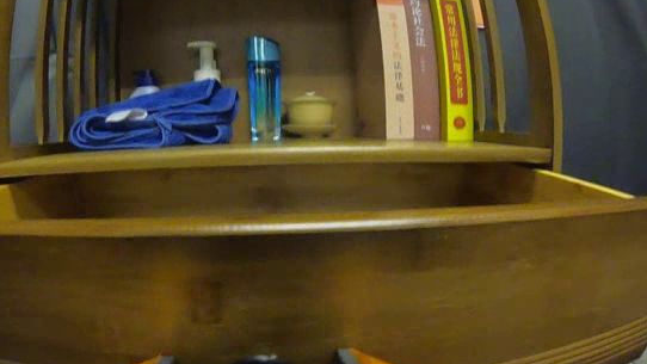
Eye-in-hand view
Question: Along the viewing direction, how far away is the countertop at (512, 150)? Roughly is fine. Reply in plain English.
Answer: 0.34 m or so.

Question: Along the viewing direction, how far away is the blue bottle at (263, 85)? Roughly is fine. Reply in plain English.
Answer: 0.60 m or so.

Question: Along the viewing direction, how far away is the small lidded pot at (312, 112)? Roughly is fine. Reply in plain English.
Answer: 0.59 m or so.

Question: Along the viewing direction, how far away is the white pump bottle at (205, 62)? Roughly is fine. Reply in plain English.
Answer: 0.61 m or so.

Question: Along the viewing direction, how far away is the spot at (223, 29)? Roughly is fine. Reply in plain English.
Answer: 0.63 m or so.

